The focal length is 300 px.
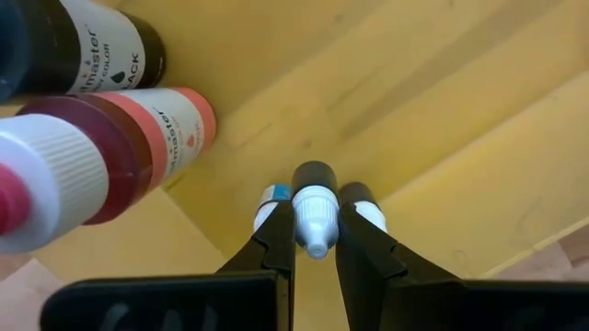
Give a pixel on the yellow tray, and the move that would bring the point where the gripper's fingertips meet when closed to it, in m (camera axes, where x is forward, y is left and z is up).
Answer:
[442, 109], offset (0.035, -0.061, 0.048)

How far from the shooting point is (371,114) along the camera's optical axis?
146mm

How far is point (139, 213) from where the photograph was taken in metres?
0.164

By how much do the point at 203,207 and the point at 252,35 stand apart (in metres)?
0.091

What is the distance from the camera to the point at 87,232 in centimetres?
16.8

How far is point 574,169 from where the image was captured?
0.151 metres

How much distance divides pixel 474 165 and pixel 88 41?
0.558ft

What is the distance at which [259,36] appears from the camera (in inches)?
5.39

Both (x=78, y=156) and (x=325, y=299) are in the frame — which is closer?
(x=78, y=156)

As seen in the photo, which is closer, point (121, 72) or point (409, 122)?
point (121, 72)

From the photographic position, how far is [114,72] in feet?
0.335

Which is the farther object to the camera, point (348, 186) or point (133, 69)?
point (348, 186)

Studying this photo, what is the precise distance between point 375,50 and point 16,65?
0.415 ft

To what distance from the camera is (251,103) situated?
0.145 m

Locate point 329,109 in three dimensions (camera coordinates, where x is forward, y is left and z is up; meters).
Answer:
(0.146, -0.016, 0.029)

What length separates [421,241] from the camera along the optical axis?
16.4cm

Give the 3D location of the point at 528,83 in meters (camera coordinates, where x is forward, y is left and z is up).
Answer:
(0.140, -0.110, 0.041)

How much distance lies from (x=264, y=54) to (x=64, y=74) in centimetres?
8.0
